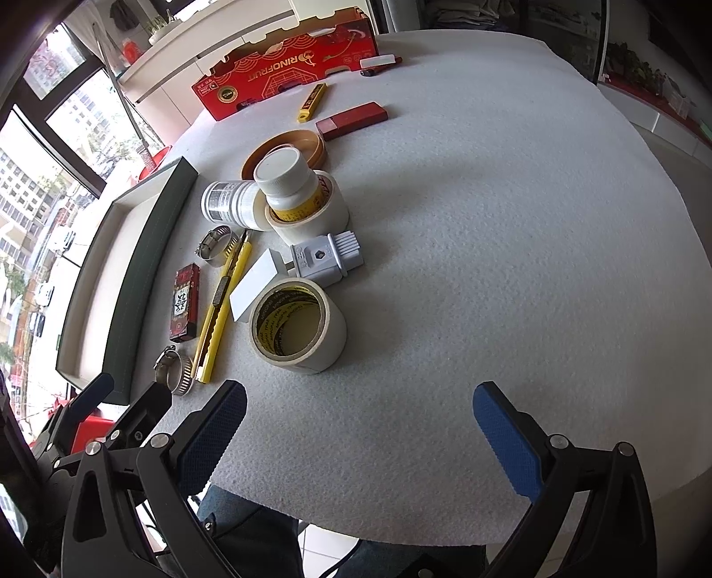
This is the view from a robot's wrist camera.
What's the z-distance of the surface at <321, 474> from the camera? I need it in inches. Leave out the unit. 5.3
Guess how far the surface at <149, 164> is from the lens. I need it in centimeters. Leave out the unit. 108.3
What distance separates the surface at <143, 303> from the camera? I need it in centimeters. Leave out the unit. 22.6
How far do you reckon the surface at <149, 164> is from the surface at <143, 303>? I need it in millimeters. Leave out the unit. 1530
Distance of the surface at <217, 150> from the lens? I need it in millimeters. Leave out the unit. 300
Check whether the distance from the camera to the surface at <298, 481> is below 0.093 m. nope
